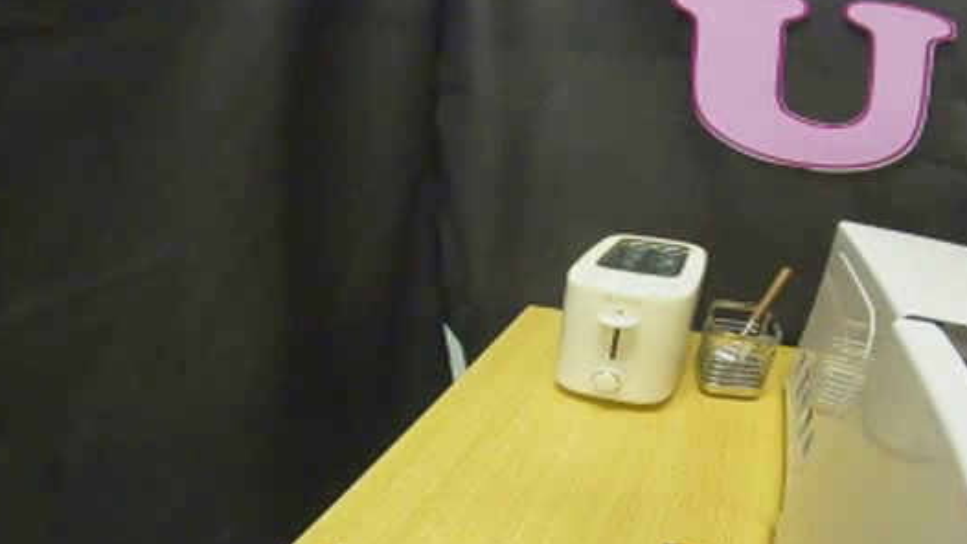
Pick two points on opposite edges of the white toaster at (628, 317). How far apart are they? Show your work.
Physical size ≈ 12.3 cm
Edges: (563, 305), (690, 329)
Size in the image = √((690 - 563)² + (329 - 305)²) = 129 px
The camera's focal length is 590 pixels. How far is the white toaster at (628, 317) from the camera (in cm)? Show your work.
Distance from the camera = focal length · physical size / size in the image = 590 · 12.3 / 129 = 56.3 cm
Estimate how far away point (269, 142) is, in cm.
51.4
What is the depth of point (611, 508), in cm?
44.4
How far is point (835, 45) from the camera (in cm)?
50.0
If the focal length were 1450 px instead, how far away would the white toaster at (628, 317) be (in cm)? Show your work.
Distance from the camera = focal length · physical size / size in the image = 1450 · 12.3 / 129 = 138.3 cm
